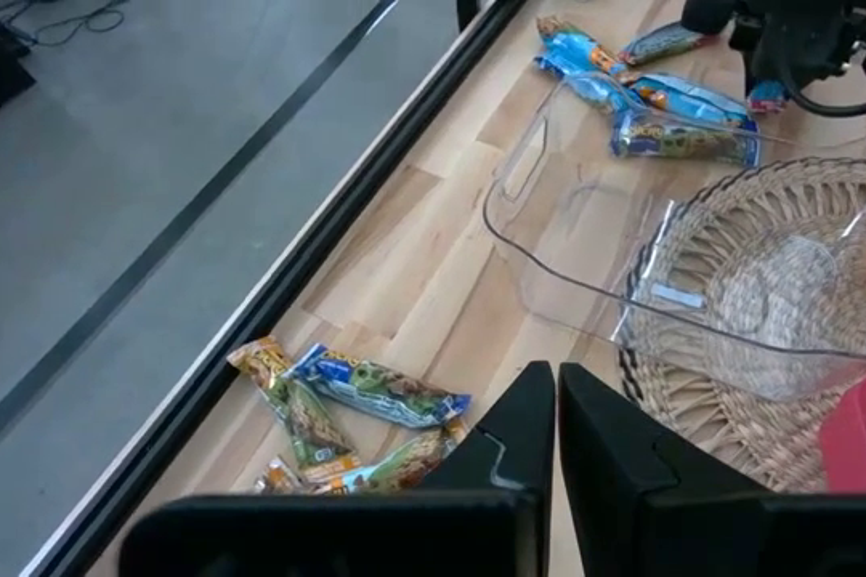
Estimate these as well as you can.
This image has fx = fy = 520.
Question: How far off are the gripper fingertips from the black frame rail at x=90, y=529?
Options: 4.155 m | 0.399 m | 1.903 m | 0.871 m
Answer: 0.399 m

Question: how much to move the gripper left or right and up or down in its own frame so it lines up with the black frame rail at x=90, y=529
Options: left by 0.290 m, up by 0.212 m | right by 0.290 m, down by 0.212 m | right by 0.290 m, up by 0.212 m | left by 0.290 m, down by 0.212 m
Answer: left by 0.290 m, down by 0.212 m

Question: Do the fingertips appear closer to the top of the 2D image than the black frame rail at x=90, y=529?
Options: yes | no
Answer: yes

